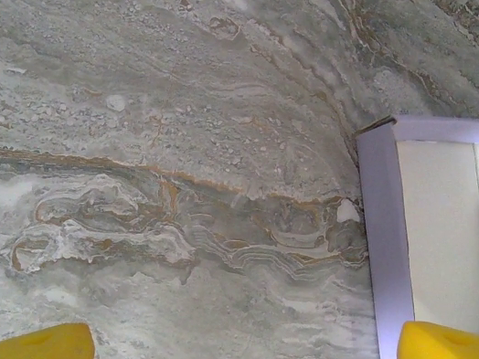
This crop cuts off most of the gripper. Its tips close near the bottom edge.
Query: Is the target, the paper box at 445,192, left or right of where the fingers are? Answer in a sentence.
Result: In the photo, the paper box at 445,192 is found to the right of the gripper.
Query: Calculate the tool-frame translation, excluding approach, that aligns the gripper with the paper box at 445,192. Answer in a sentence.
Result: Aligning the claw with the paper box at 445,192 in the gripper's frame takes 18.0 cm to the right and 5.2 cm down.
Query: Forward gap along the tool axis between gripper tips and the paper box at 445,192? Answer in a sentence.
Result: Measured along the approach axis, the fingertips are short of the paper box at 445,192 by 22.6 cm.
